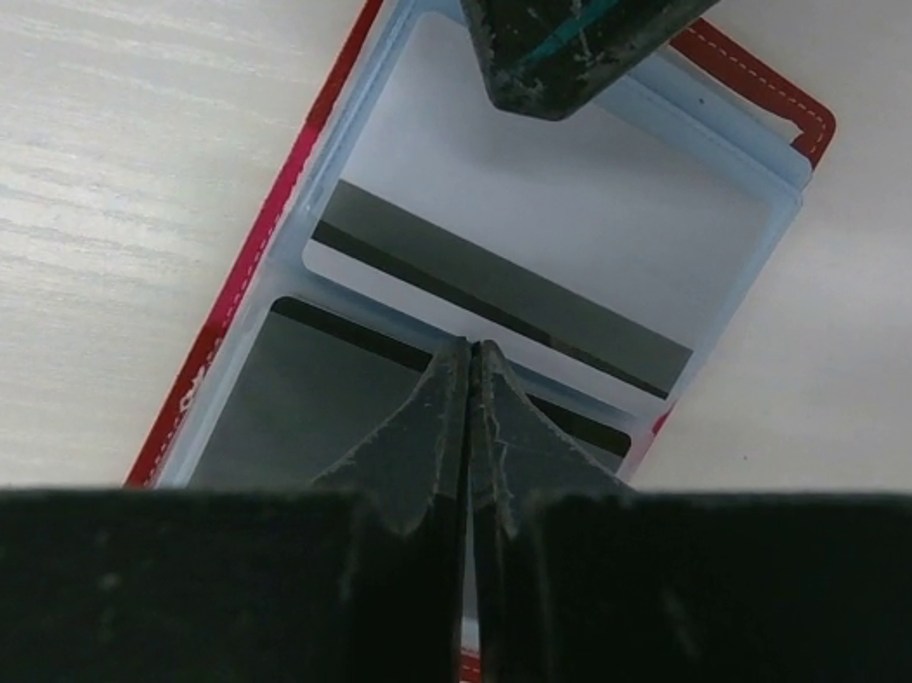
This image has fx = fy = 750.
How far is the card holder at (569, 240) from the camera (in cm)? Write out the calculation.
True size ≈ 9.7 cm
Opposite edges: (278, 184), (687, 386)
Apparent size = √((687 - 278)² + (386 - 184)²) = 456 px
Distance = focal length · true size / apparent size = 750 · 9.7 / 456 = 16.0 cm
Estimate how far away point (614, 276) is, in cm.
15.7
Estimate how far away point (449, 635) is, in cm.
6.1
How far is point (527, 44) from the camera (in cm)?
9.3
